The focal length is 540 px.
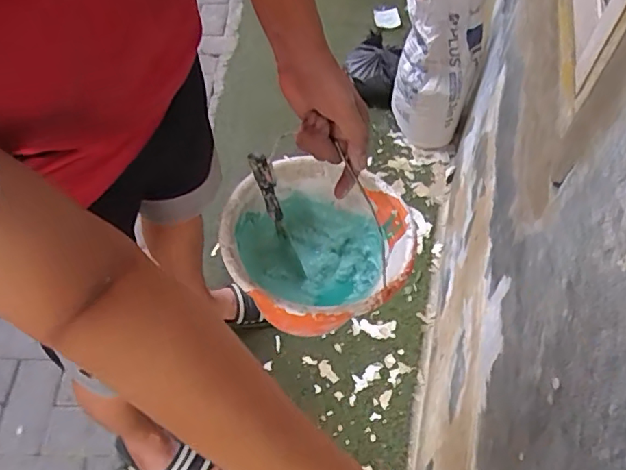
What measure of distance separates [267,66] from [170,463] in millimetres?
1496

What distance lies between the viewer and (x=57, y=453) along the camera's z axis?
45.54 inches

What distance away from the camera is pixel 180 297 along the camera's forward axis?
394mm

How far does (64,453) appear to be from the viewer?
1158mm

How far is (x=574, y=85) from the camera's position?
68.7cm

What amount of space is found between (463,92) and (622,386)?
1.355 meters

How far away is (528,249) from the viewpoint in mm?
704

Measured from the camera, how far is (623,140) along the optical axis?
49.1 cm

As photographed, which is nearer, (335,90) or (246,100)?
(335,90)

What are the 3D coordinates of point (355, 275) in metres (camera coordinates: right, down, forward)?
(0.064, 0.060, 0.803)

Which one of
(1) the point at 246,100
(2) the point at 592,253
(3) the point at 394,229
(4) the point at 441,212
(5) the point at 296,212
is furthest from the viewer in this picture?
(1) the point at 246,100

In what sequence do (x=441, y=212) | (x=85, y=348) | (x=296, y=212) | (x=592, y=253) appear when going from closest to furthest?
(x=85, y=348)
(x=592, y=253)
(x=296, y=212)
(x=441, y=212)

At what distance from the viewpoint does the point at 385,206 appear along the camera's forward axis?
76.1 cm

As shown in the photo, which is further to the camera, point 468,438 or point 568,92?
point 468,438

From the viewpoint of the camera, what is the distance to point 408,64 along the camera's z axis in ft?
5.291

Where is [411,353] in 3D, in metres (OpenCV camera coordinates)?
(0.236, 0.286, 1.290)

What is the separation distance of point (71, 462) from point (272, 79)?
4.845 feet

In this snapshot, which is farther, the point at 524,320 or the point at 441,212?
the point at 441,212

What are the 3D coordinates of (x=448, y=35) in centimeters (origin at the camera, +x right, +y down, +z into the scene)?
(38.5, -56.8, 152.5)

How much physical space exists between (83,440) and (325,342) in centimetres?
58.0

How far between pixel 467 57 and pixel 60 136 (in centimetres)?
137.6

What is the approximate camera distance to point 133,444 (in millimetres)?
1078

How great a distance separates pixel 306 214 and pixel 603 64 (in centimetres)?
43.1
